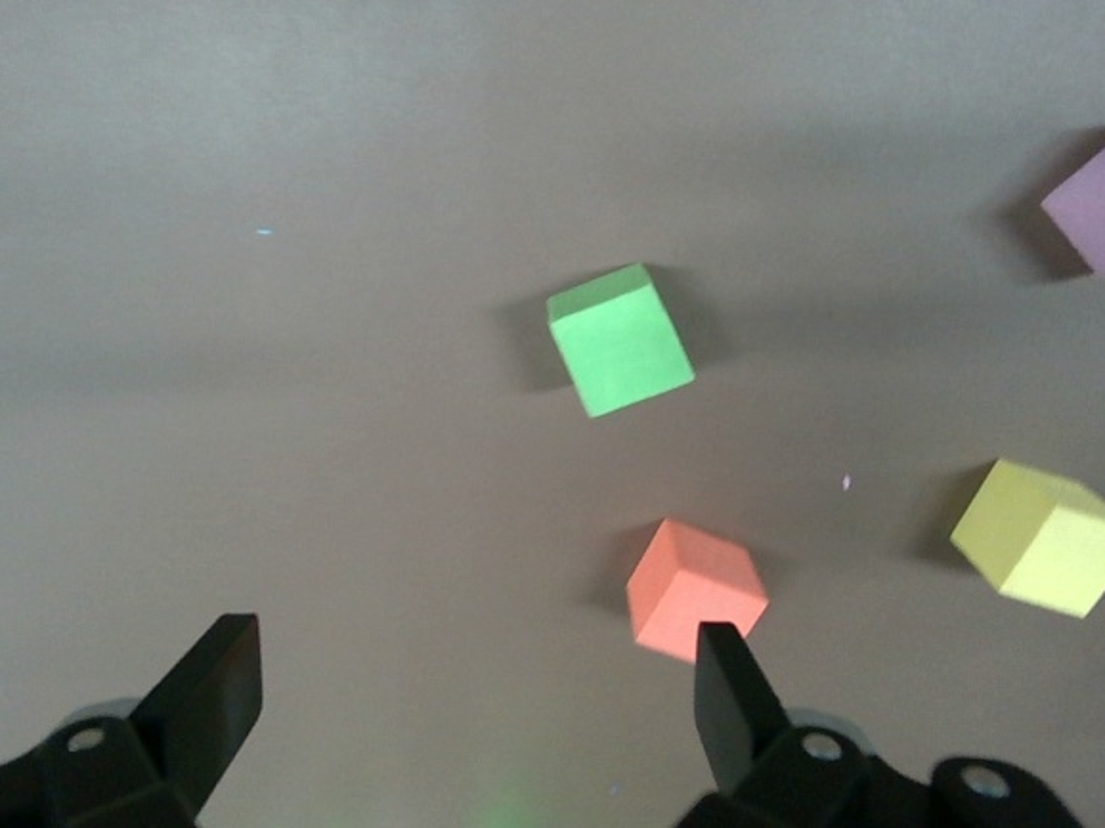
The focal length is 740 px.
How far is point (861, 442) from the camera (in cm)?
47.8
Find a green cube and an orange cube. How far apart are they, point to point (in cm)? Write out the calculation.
Green cube: pixel (618, 339), depth ~ 39.4 cm
Orange cube: pixel (694, 586), depth ~ 45.1 cm
Gap across the image ~ 15.7 cm
Depth gap = 45.1 - 39.4 = 5.7 cm
Straight-line distance = sqrt(gap across the image**2 + depth gap**2) = sqrt(15.7**2 + 5.7**2) = 16.7 cm
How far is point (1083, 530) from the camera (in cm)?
43.1
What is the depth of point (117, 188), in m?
0.43
